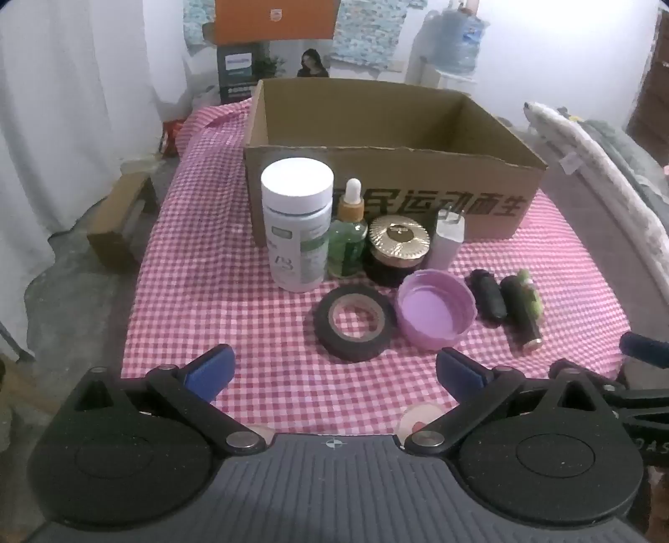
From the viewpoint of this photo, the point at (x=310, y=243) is 229 mm away.
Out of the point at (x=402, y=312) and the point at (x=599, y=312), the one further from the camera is the point at (x=599, y=312).
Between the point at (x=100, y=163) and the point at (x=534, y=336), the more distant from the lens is the point at (x=100, y=163).
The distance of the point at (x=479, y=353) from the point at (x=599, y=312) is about 206 mm.
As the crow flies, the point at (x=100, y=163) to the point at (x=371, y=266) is 1297 mm.
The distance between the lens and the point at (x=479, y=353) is 246 mm.
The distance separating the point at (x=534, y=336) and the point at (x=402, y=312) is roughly 129 mm.
